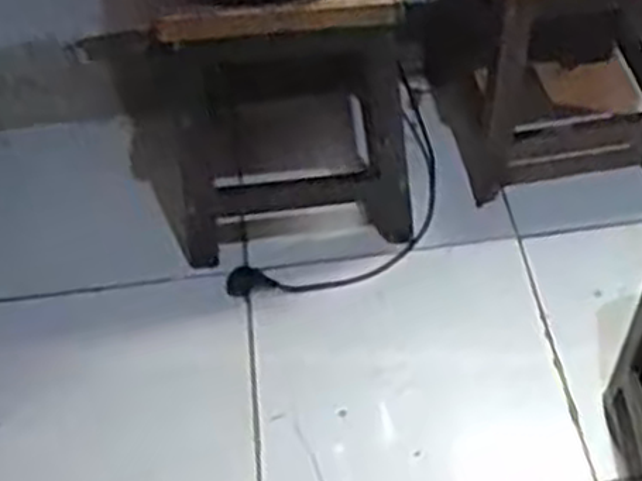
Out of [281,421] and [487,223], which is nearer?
[281,421]

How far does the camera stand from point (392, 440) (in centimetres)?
129.1

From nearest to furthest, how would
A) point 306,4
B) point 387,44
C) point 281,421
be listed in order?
point 306,4
point 281,421
point 387,44

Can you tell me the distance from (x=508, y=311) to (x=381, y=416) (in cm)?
24.2

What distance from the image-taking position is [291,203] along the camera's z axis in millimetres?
1456

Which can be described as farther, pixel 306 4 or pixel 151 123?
pixel 151 123

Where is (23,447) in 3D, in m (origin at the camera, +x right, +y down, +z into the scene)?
(-0.370, 0.257, 1.320)

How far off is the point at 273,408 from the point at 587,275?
0.496 m

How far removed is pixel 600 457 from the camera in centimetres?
123.1

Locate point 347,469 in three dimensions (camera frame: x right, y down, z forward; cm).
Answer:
(3.7, 28.6, 127.4)

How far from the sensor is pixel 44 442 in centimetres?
132.2

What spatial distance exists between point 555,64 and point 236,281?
664mm

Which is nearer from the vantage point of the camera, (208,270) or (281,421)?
(281,421)

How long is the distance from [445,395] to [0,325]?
0.638 meters

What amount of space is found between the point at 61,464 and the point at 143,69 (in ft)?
2.418

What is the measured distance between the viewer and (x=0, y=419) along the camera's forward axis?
135.7 cm

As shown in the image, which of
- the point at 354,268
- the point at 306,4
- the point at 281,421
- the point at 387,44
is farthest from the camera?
the point at 387,44

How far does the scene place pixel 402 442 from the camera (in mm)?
1288

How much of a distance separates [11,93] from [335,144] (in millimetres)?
588

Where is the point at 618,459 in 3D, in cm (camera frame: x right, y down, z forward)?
(37.8, 27.7, 123.7)

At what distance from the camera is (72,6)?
169.8 centimetres

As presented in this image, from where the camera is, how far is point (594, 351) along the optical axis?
4.428 feet

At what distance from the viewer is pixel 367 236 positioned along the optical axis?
148.6 centimetres
